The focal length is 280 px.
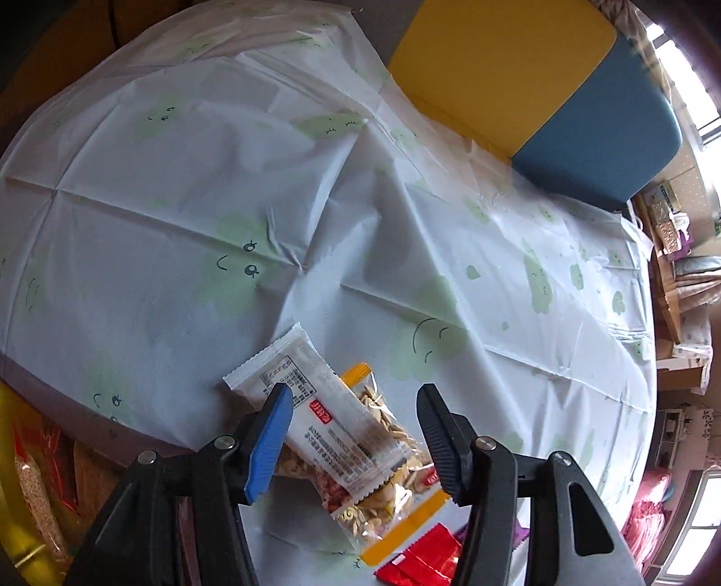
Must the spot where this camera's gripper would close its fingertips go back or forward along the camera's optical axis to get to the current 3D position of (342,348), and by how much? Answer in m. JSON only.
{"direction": "forward", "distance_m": 0.031}

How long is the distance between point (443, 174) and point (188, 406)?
1.483 feet

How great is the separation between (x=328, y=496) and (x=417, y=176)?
0.240 m

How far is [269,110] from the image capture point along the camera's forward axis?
0.175m

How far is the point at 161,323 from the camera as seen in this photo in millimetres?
132

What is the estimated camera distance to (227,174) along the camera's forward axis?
0.156m

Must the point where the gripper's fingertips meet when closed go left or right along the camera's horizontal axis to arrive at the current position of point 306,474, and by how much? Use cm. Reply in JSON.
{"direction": "left", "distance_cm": 2.3}

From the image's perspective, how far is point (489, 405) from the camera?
178 mm

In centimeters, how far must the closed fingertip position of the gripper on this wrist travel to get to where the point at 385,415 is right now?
2.7

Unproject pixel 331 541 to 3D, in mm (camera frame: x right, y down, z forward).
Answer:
(-14, 147, 135)

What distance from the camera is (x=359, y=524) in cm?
12.1

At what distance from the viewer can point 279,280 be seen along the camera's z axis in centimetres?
15.2

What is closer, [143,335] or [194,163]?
[143,335]

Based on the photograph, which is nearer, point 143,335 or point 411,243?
point 143,335

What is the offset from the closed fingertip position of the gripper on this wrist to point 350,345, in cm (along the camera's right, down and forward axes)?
(-0.2, -1.6, 3.2)

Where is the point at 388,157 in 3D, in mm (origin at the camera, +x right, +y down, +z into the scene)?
(25, -116, 183)

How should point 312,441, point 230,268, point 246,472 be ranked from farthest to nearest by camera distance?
1. point 230,268
2. point 312,441
3. point 246,472

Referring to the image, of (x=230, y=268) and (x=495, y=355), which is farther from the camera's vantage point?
(x=495, y=355)

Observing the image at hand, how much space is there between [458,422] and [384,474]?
0.052 m

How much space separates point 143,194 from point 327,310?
0.154 metres

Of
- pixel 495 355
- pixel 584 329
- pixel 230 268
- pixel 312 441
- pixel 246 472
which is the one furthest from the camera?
pixel 584 329

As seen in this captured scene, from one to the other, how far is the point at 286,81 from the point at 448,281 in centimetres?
22.8

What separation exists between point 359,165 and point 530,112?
0.593m

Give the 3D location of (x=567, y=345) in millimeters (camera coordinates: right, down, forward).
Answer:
(219, 32, 223)

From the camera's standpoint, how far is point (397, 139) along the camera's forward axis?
23.8 centimetres

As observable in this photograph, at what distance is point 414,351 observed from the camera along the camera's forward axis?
170 mm

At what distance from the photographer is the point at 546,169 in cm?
52.4
